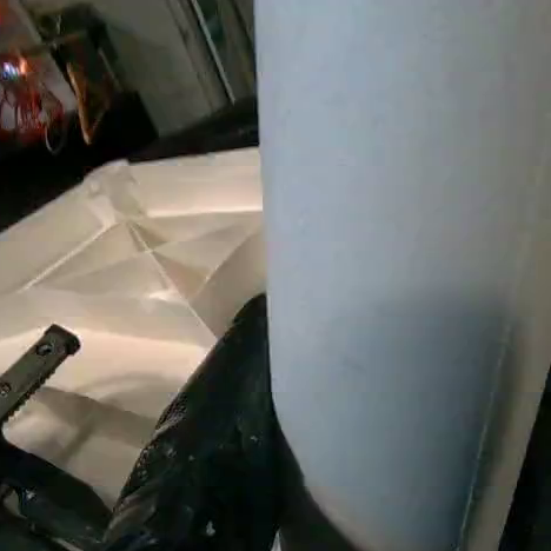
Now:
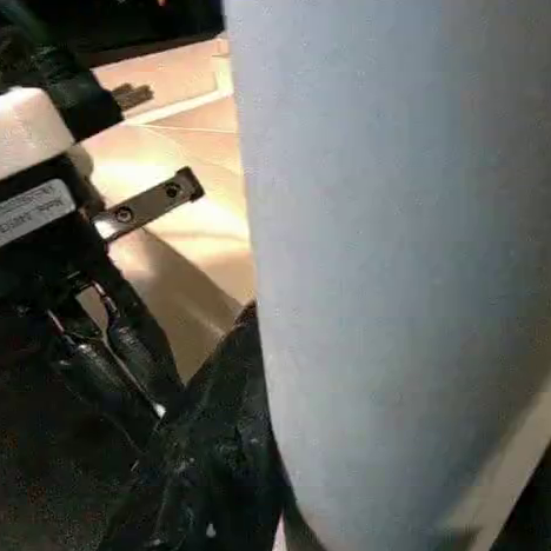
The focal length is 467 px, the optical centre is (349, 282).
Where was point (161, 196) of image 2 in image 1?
[34, 359]
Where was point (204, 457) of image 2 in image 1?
on the gripper
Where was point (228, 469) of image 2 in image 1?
on the gripper
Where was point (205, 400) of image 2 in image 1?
on the gripper
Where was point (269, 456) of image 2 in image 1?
on the gripper
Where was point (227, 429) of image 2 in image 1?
on the gripper
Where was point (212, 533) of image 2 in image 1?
on the gripper
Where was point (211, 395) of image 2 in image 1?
on the gripper
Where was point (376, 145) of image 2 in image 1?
out of view
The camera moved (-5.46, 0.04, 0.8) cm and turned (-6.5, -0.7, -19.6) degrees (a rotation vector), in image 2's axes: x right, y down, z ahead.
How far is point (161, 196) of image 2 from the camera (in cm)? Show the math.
In image 1: (34, 359)
Lens distortion: small
Without the rotation = (34, 359) rotated by (6.5, 0.7, 19.6) degrees = (43, 198)
Disparity in x = 43 - 161 = -118 px
Pixels from centre = 43 - 349 = -306 px
Depth = (focal length * move right - pixels from centre * move ahead) / disparity = (467 * (-5.46) - (-306) * 0.8) / (-118) = (-2549.82 - (-244.8)) / (-118) = -2305.02 / (-118) = 19.5 cm
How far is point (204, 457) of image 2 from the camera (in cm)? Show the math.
In image 1: it moves with the camera, so can't triangulate
Estimated depth ~ 6.6 cm
